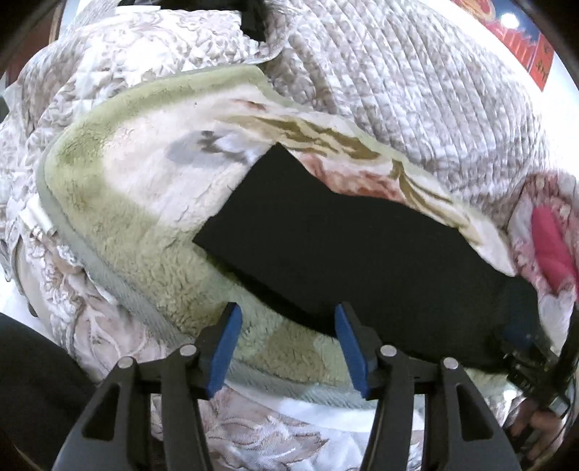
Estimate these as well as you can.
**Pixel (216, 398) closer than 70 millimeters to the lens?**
no

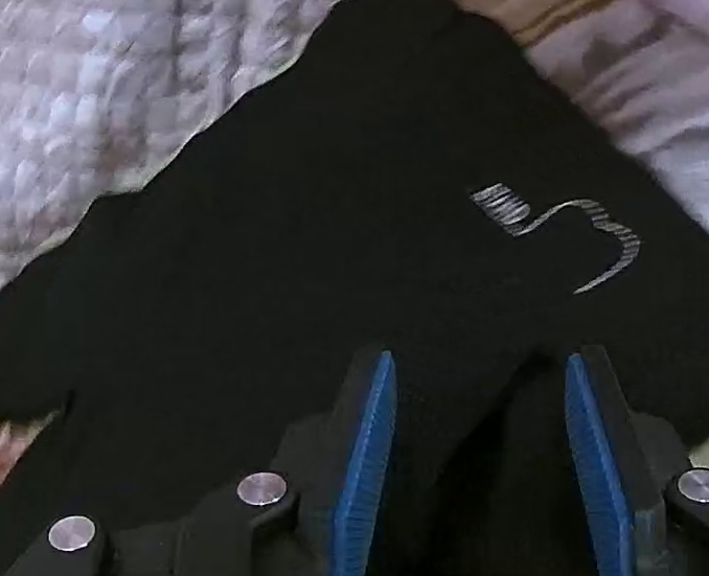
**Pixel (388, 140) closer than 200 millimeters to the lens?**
no

